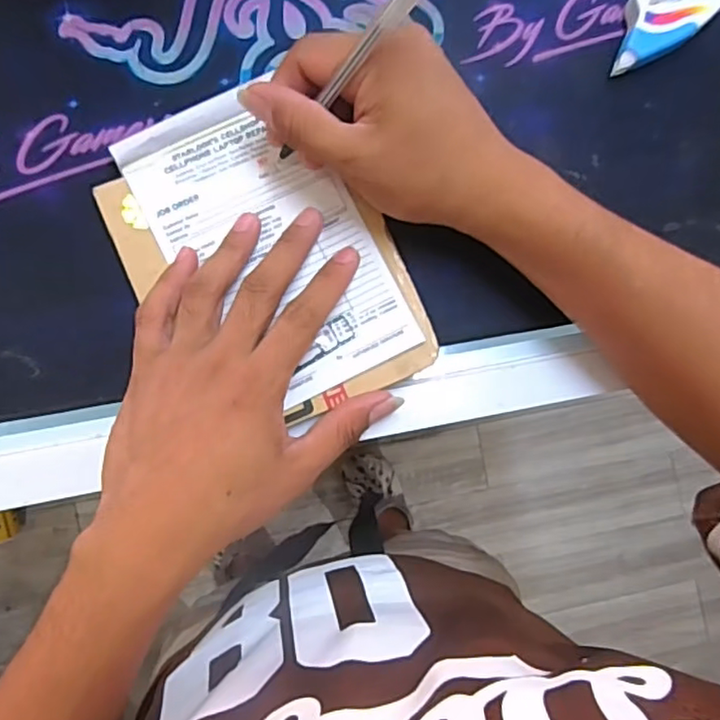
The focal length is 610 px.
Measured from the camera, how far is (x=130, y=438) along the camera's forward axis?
0.299 meters

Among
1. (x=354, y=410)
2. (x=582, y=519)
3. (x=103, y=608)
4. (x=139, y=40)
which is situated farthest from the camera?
(x=582, y=519)

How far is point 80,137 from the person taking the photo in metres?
0.341

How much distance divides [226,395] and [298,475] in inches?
2.17

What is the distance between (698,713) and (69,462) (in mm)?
308

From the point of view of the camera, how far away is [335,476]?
1.336 meters

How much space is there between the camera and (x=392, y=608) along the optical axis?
341 millimetres

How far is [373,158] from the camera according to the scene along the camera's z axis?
29.5 centimetres

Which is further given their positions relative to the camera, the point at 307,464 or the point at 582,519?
the point at 582,519

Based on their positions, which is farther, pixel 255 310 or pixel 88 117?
pixel 88 117

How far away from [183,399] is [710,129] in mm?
340

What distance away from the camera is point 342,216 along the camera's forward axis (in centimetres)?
34.4

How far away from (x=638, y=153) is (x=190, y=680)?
0.396 metres

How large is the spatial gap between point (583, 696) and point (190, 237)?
0.280m

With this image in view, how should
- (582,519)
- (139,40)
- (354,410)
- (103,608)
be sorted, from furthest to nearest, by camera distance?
(582,519) > (139,40) > (354,410) > (103,608)

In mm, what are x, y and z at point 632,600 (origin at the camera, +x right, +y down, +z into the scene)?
(635, 561, 1406)

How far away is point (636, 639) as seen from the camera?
1400mm

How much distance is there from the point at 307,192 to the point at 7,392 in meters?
0.192

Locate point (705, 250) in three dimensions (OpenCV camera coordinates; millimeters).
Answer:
(204, -64, 370)

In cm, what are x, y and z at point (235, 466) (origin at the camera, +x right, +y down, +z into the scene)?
(-5.9, 5.1, 28.8)

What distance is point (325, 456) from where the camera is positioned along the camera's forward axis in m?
0.312

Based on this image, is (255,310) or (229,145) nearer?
(255,310)

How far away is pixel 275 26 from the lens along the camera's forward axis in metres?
0.359
